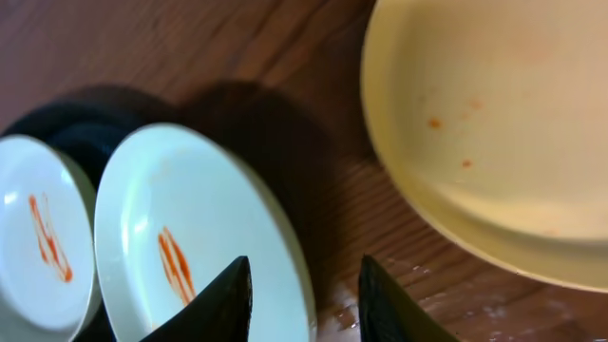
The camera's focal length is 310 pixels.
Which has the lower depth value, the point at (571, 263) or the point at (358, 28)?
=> The point at (571, 263).
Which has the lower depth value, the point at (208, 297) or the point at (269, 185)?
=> The point at (208, 297).
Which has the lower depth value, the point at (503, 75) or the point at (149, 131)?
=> The point at (503, 75).
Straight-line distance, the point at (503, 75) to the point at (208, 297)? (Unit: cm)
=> About 15.9 centimeters.
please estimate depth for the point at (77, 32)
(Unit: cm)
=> About 26.8 centimeters.
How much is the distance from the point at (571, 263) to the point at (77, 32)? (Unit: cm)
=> About 37.8 centimeters.
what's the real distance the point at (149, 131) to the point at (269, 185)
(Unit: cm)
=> About 8.0 centimeters.
